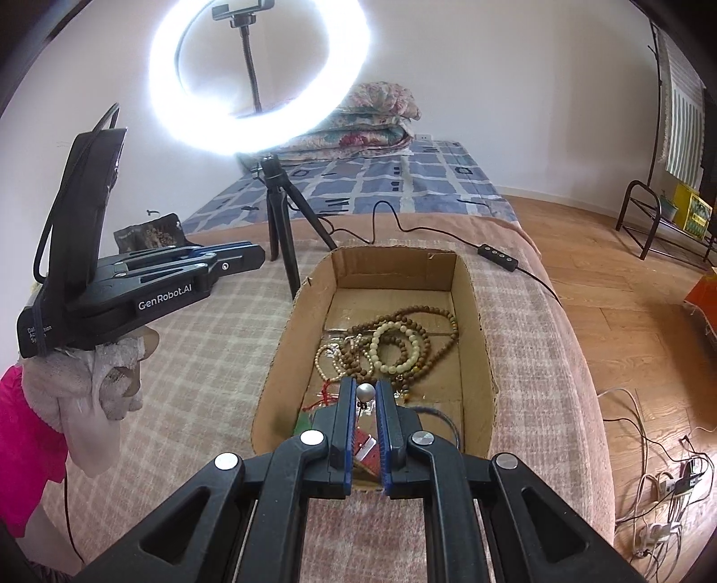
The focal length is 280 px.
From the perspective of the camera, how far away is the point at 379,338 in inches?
11.72

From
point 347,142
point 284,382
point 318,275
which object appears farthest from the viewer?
point 347,142

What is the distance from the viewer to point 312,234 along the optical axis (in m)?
0.510

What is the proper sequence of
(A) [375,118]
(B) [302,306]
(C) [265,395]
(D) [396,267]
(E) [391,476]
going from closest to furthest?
(E) [391,476]
(C) [265,395]
(B) [302,306]
(D) [396,267]
(A) [375,118]

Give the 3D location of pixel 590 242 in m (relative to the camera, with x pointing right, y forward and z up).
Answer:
(1.183, 1.015, 0.355)

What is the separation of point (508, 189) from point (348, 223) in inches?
54.65

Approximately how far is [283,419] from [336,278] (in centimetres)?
20.4

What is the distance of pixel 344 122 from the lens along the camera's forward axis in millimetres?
895

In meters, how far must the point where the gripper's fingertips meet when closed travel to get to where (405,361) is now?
0.152

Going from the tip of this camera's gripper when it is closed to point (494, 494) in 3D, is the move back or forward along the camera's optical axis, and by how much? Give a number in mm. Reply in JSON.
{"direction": "back", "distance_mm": 76}

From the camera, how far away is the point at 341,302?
35.4 centimetres

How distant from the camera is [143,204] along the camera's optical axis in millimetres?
596

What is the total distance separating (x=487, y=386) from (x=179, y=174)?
1.044m

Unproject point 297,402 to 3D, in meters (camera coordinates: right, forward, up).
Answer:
(-0.060, 0.251, -0.087)

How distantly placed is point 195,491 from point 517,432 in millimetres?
259

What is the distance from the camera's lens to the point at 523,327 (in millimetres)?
297

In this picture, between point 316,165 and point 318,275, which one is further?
point 316,165

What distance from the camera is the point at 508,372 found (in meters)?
0.258

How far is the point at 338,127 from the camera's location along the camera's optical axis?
3.006 ft

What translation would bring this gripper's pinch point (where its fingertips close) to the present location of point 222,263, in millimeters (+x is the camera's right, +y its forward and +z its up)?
(-91, 33, 67)

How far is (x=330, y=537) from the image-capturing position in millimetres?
167

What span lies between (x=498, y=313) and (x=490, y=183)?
0.606m

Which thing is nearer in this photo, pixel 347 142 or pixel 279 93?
pixel 347 142

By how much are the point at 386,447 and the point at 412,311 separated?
0.262 m

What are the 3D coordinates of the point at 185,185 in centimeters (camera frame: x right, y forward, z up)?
(-62.2, 76.3, 44.7)

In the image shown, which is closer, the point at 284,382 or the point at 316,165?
the point at 284,382

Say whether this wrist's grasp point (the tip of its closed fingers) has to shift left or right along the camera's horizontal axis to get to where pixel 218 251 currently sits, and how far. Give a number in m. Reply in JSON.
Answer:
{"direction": "left", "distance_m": 0.097}
